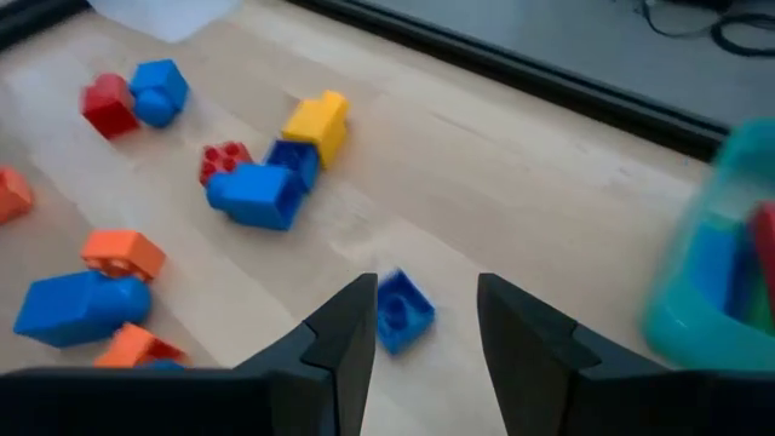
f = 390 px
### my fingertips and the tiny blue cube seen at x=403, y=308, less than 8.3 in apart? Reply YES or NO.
YES

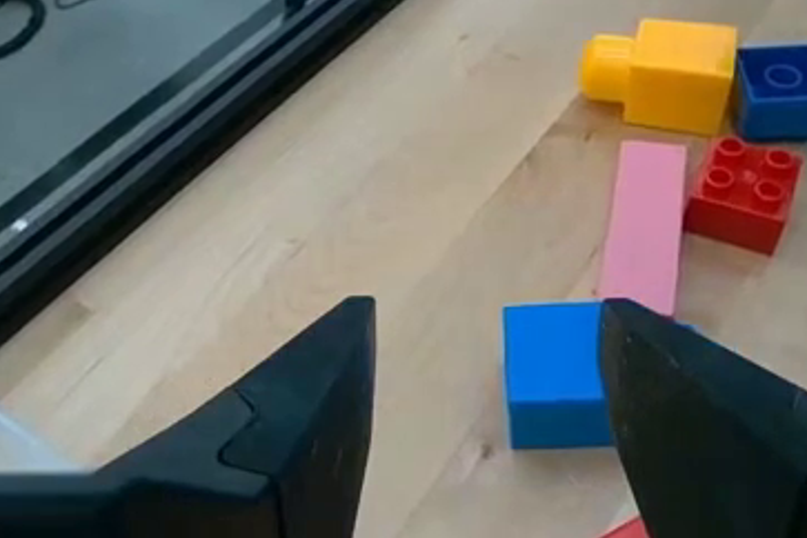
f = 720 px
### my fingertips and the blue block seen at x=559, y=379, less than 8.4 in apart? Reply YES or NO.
YES

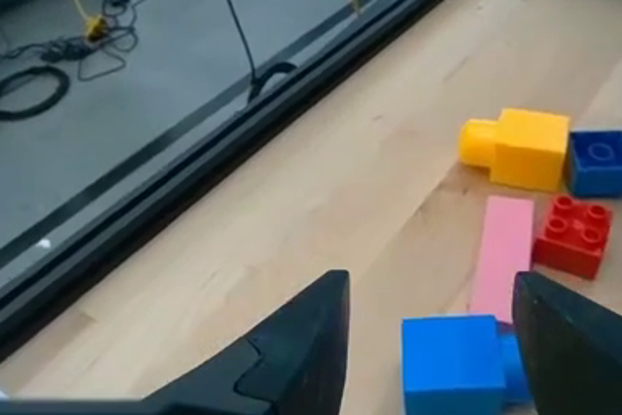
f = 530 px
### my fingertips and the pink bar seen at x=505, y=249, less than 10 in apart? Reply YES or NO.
YES

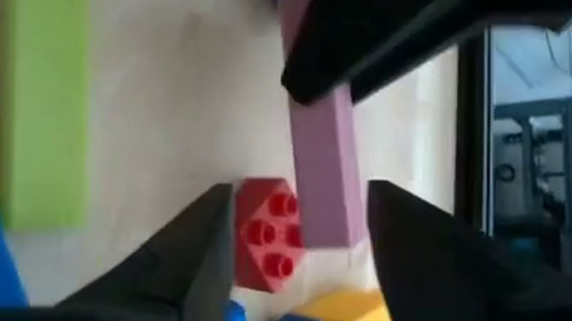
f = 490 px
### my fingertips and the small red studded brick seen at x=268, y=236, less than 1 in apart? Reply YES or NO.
NO

